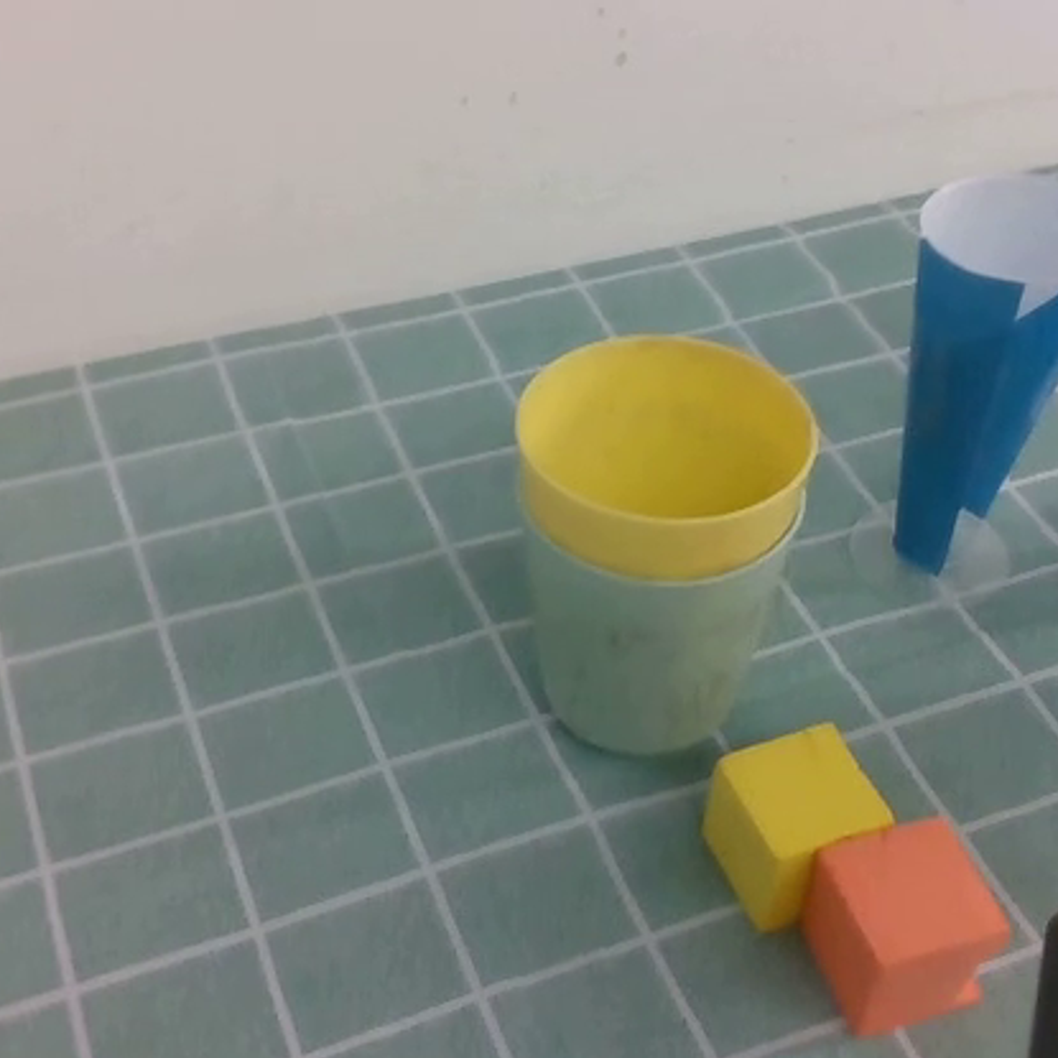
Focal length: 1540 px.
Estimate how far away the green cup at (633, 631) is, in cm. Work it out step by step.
Physical size ≈ 6.6 cm
Edges: (536, 633), (763, 629)
Size in pixels = √((763 − 536)² + (633 − 629)²) = 227 px
Depth = focal length × physical size / size in pixels = 1540 × 6.6 / 227 = 44.8 cm
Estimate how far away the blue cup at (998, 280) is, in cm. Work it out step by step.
Physical size ≈ 10.0 cm
Edges: (900, 467), (1053, 178)
Size in pixels = √((1053 − 900)² + (467 − 178)²) = 327 px
Depth = focal length × physical size / size in pixels = 1540 × 10.0 / 327 = 47.1 cm
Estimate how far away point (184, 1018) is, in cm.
41.1
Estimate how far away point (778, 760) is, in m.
0.428
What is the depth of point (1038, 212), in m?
0.439
